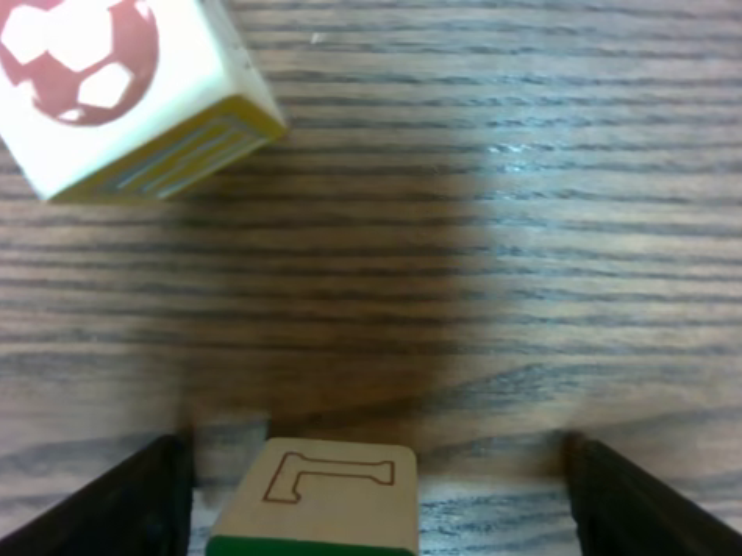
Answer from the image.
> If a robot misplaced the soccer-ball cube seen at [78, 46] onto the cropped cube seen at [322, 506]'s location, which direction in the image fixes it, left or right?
left
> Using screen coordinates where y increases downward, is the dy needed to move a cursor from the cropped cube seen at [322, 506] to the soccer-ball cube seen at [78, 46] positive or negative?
negative
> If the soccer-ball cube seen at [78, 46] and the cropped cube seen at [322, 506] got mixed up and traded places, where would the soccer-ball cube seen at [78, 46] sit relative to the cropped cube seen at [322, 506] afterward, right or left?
right
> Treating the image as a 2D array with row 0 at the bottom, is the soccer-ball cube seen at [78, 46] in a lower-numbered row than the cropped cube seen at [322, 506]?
no
